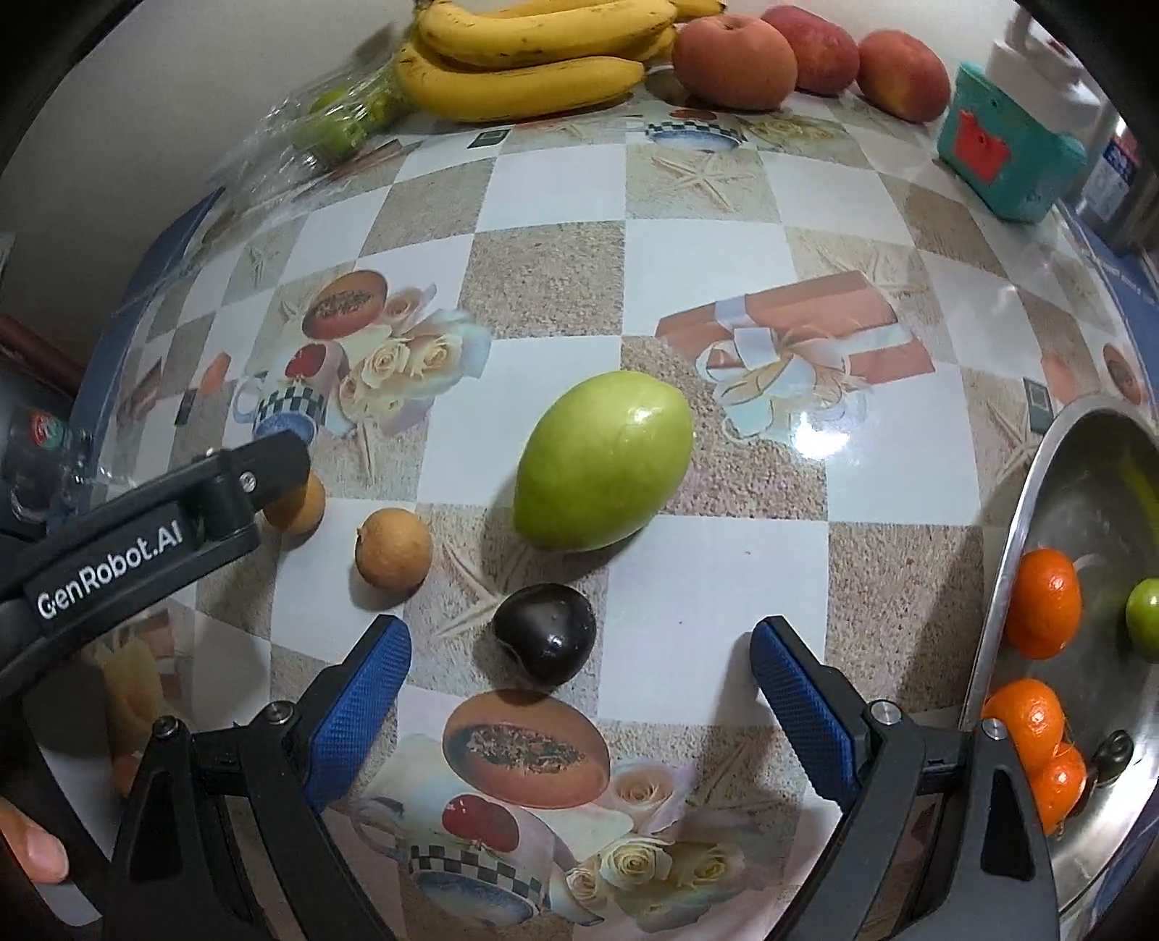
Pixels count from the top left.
Taking image rows numbered from the top, is the row of the green mango minus the row of the dark plum positive or negative?
Negative.
Treating the image as a 2D array with row 0 at the bottom, is the dark plum in a higher-numbered row than the green mango?
No.
